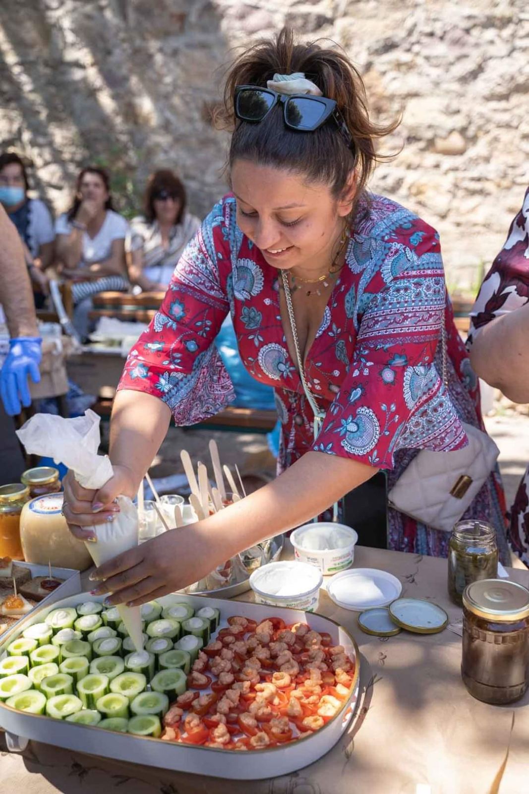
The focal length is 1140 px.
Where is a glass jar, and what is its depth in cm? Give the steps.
Location: (470, 557)
Edge pixels: (457, 605), (481, 521)
Span in pixels = √((481 − 457)² + (605 − 521)²) = 87 px
Real span ≈ 11.6 cm
Distance from the camera = focal length × real span ÷ span in pixels = 1140 × 11.6 ÷ 87 = 152.0 cm
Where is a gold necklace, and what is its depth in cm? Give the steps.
Location: (325, 275)
Edge pixels: (292, 291), (349, 236)
Span in pixels = √((349 − 292)² + (291 − 236)²) = 79 px
Real span ≈ 11.5 cm
Distance from the camera = focal length × real span ÷ span in pixels = 1140 × 11.5 ÷ 79 = 165.9 cm
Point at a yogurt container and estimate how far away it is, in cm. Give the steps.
Location: (287, 585)
Edge pixels: (249, 581), (319, 587)
Span in pixels = √((319 − 249)² + (587 − 581)²) = 70 px
Real span ≈ 9.6 cm
Distance from the camera = focal length × real span ÷ span in pixels = 1140 × 9.6 ÷ 70 = 156.3 cm
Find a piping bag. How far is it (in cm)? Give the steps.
Location: (92, 476)
Edge pixels: (51, 414), (142, 648)
Span in pixels = √((142 − 51)² + (648 − 414)²) = 251 px
Real span ≈ 30.3 cm
Distance from the camera = focal length × real span ÷ span in pixels = 1140 × 30.3 ÷ 251 = 137.6 cm
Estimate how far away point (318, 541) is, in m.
1.69
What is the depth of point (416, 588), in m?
1.59
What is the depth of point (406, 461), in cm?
176.2
